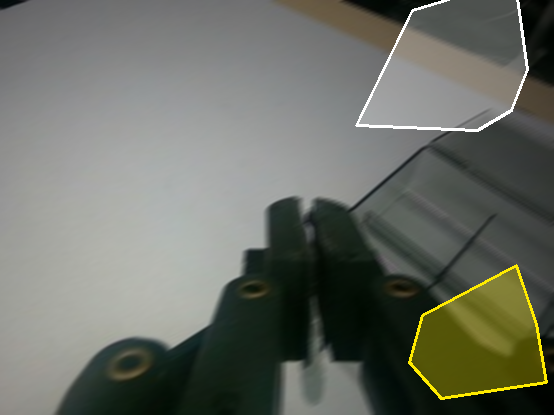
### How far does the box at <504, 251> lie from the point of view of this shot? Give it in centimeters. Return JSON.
{"value_cm": 26.2}

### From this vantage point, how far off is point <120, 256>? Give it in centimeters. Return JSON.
{"value_cm": 26.0}

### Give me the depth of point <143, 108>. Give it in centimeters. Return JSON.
{"value_cm": 35.6}

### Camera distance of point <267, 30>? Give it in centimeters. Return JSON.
{"value_cm": 44.4}

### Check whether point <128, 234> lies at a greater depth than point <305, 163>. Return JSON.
{"value": false}

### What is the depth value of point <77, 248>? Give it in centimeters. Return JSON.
{"value_cm": 26.3}

